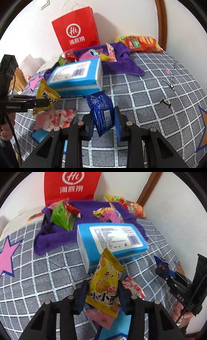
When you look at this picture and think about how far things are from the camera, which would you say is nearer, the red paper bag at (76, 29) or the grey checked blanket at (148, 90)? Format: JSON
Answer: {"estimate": "grey checked blanket"}
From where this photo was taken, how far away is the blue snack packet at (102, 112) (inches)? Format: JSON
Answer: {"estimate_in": 3.8}
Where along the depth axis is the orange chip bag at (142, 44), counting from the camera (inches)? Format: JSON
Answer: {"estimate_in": 11.9}
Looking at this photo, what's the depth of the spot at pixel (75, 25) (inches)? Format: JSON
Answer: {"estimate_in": 11.7}
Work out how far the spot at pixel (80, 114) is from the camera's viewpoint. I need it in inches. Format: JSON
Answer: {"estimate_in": 6.3}
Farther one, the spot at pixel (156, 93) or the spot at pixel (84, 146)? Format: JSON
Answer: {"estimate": "spot at pixel (156, 93)"}
